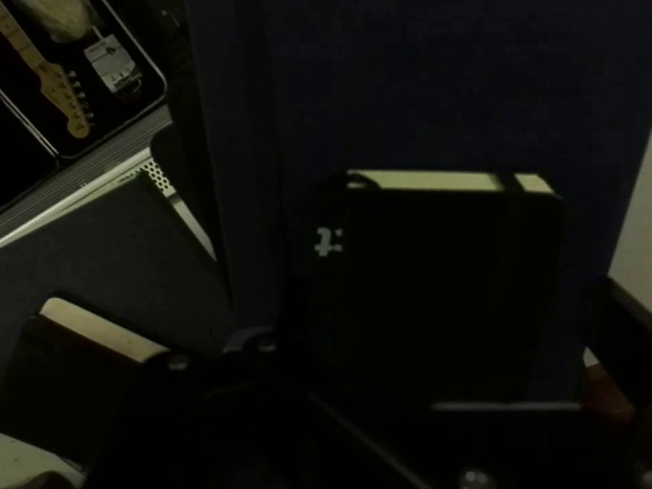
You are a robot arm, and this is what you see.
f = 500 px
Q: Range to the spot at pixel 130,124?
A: 127 cm, roughly.
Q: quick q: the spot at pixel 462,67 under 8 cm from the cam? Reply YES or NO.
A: NO
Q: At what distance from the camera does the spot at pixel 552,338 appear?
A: Its depth is about 19 cm.
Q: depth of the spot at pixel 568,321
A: The spot at pixel 568,321 sits about 18 cm away.
